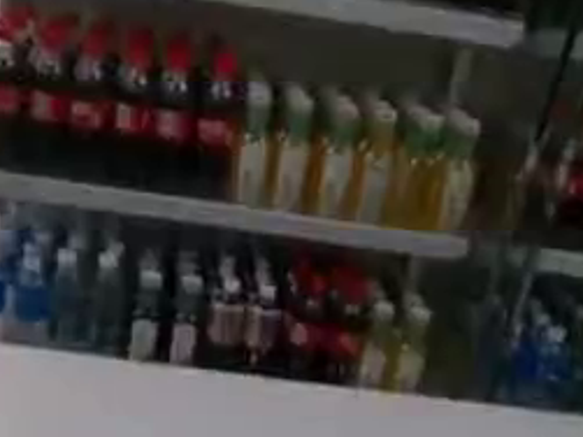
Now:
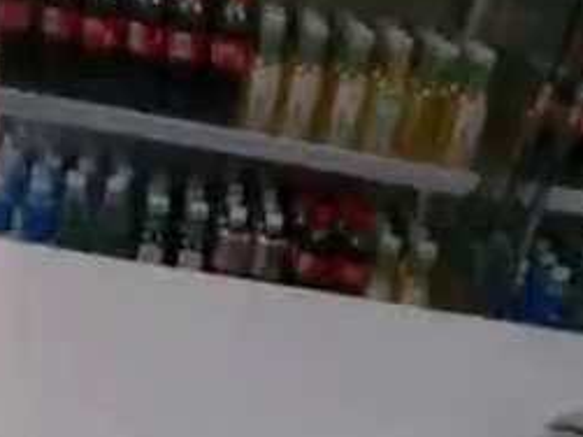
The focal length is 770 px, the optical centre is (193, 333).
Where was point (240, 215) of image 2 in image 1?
[233, 287]
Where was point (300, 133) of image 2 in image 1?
[291, 205]
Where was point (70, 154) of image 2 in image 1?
[61, 231]
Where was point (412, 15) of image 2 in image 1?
[393, 87]
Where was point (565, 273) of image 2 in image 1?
[560, 333]
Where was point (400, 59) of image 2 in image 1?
[386, 130]
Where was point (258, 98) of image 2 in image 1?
[247, 173]
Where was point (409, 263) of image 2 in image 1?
[404, 329]
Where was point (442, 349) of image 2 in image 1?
out of view
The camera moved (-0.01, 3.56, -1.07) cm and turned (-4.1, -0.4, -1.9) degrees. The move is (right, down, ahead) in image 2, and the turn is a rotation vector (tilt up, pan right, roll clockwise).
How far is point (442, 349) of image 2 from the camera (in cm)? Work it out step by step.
In image 1: out of view, so can't triangulate
Estimated depth ≈ 58.0 cm
